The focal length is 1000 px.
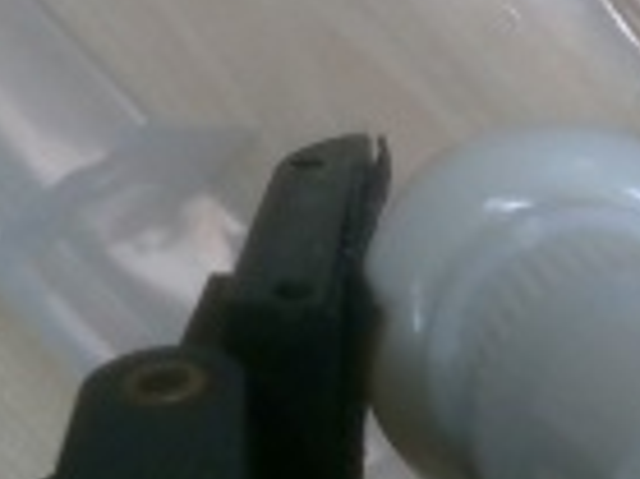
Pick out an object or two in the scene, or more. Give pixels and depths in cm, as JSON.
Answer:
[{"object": "white plastic bottle", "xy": [568, 343], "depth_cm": 6.6}]

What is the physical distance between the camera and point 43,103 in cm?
21.7

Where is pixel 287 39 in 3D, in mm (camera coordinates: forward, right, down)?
(210, -6, -42)

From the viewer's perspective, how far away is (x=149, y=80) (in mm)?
214

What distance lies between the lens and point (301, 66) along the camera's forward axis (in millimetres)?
211

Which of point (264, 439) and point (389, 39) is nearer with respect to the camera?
point (264, 439)

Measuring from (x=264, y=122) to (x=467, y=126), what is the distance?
4.3cm

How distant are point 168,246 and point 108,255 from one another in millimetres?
13

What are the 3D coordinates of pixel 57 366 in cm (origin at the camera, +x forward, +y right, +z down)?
(22.6, -5.5, 2.7)

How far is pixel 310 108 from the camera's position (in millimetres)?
212

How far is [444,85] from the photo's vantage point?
0.21 meters

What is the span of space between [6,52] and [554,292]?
17.4 cm

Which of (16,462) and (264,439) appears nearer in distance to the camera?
(264,439)

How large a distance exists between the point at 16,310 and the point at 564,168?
0.17 meters

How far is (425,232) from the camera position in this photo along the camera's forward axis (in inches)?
3.24

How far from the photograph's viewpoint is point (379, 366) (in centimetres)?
8.3

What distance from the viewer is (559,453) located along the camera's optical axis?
64 millimetres

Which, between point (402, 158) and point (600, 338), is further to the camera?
point (402, 158)
